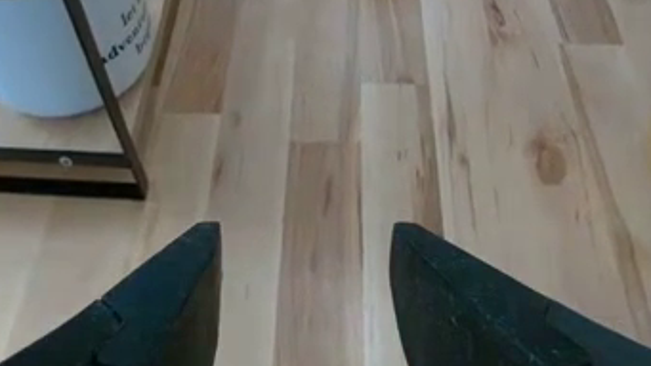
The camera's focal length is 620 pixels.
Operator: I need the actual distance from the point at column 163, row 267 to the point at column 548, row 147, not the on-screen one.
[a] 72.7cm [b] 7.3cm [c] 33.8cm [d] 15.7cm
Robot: c
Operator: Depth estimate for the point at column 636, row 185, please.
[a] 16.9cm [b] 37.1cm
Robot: b
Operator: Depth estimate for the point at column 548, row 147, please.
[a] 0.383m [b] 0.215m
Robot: a
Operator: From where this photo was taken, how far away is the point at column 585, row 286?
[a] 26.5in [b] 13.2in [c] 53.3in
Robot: b
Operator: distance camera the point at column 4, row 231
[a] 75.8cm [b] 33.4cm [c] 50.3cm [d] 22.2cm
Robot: b
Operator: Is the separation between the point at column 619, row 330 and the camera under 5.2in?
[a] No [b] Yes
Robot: a
